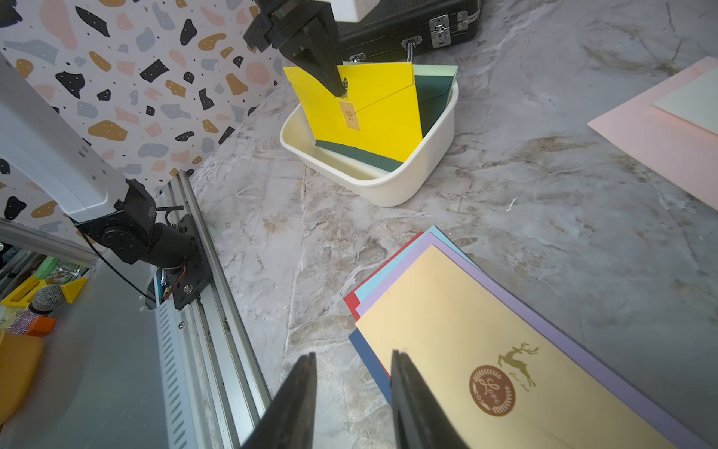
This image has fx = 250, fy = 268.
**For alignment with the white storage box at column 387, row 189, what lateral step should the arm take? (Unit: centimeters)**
Right 3.3 cm

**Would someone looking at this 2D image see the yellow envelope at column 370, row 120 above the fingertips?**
Yes

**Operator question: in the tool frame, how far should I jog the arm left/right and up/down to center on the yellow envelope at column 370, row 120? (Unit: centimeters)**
Right 1.7 cm, up 5.5 cm

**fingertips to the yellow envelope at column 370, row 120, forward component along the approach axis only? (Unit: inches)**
10.3 in

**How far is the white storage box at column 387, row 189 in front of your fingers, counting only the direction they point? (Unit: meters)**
0.190 m

